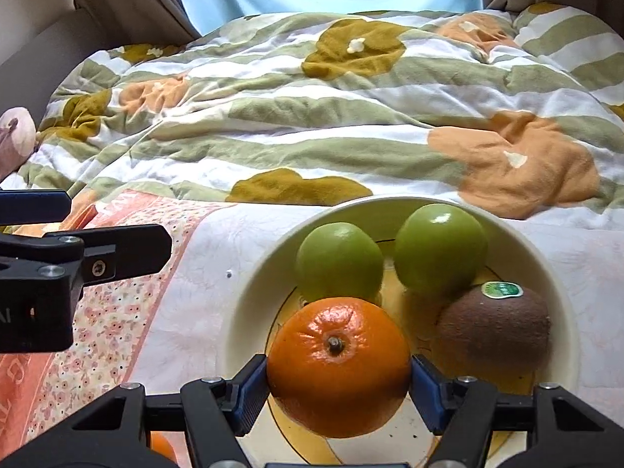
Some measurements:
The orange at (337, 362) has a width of 4.9 cm.
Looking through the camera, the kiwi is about 16.9 cm away.
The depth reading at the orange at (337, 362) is 11.7 cm.
